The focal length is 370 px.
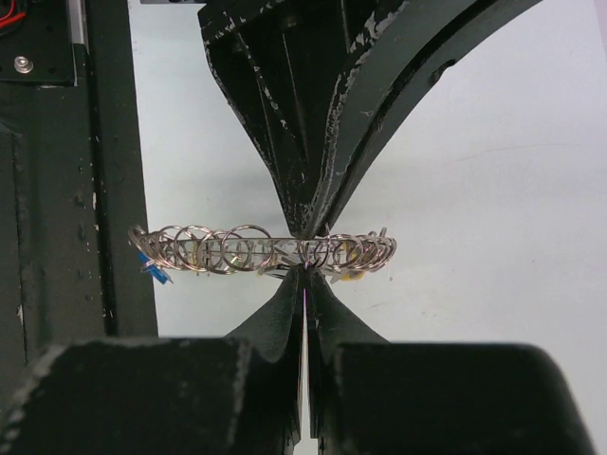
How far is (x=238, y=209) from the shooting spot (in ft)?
1.238

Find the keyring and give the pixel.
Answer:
(213, 248)

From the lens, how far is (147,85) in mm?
366

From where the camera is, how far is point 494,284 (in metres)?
0.470

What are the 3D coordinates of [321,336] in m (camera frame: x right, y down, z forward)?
(0.003, 0.022, 0.077)

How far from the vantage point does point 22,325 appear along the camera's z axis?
306 mm

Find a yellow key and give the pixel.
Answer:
(348, 276)

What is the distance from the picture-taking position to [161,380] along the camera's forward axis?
32mm

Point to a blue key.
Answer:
(152, 270)

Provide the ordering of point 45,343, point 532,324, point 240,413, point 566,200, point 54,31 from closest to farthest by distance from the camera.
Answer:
point 240,413
point 45,343
point 54,31
point 532,324
point 566,200

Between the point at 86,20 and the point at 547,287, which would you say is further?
the point at 547,287

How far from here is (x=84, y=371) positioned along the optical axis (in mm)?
33

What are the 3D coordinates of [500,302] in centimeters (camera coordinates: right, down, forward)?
(24.5, 9.3, 46.8)

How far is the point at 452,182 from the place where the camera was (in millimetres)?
469

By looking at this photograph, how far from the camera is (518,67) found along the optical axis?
0.529 meters

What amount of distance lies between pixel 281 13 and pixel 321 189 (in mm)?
55

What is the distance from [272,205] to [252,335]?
0.315m

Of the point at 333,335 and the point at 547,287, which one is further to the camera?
the point at 547,287

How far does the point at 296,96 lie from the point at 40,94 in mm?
333

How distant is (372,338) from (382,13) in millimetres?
68
